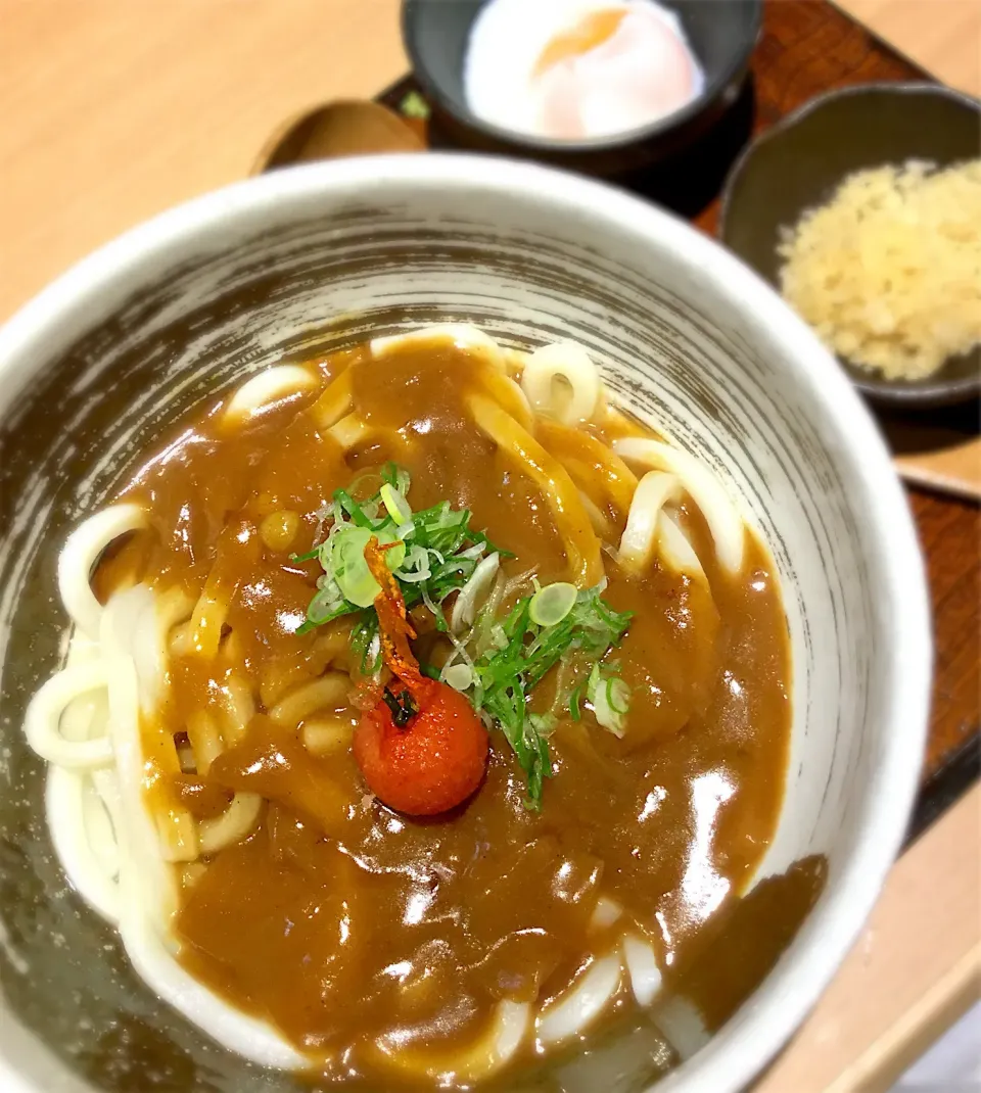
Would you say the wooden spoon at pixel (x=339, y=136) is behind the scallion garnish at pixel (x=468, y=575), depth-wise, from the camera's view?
yes
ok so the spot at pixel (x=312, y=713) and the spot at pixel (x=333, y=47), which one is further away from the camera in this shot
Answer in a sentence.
Out of the spot at pixel (x=312, y=713) and the spot at pixel (x=333, y=47), the one further from the camera is the spot at pixel (x=333, y=47).
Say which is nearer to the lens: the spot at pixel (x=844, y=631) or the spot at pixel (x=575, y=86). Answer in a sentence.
Of the two, the spot at pixel (x=844, y=631) and the spot at pixel (x=575, y=86), the one nearest the camera is the spot at pixel (x=844, y=631).
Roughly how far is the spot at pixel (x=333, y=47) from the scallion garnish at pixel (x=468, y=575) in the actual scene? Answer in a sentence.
The actual distance between the spot at pixel (x=333, y=47) and the scallion garnish at pixel (x=468, y=575) is close to 8.2 inches.
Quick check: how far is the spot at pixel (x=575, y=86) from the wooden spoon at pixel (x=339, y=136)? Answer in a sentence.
Taking depth into account, the spot at pixel (x=575, y=86) and the wooden spoon at pixel (x=339, y=136) are 3.9 inches apart.
